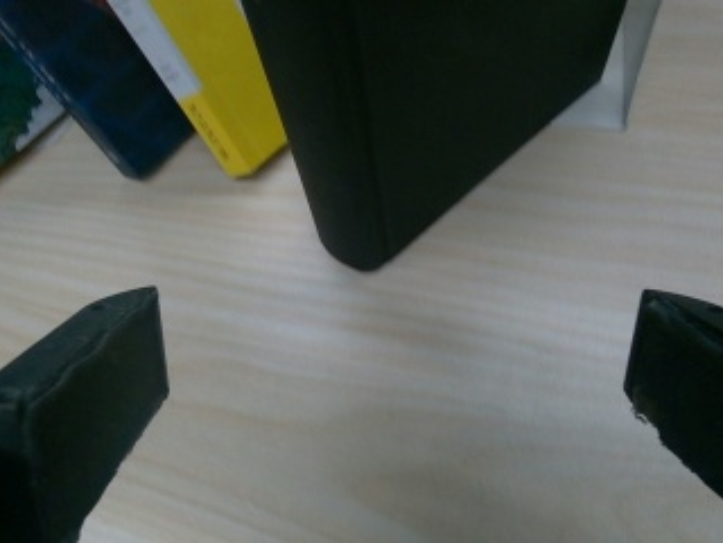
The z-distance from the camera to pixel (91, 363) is 6.6cm.
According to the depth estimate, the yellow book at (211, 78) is 19.1cm from the camera.
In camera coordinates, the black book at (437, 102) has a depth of 14.6cm.
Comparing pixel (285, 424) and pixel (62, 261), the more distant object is pixel (62, 261).
